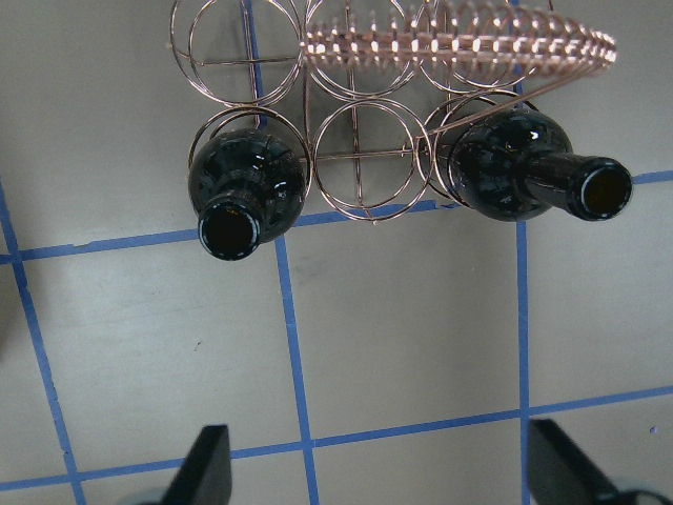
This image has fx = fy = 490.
In which lateral direction, left or right, does the bottle at (246, 176) sit relative to the gripper?
=> left
In the eye-in-hand camera, how far vertically is the bottle at (246, 176) from the gripper's approach line, in mm? Leave out the unit. Count down as positive.
=> -90
How far ahead along the tool axis is the bottle at (246, 176) from the TCP, in mm? Leave out the unit.
=> 104
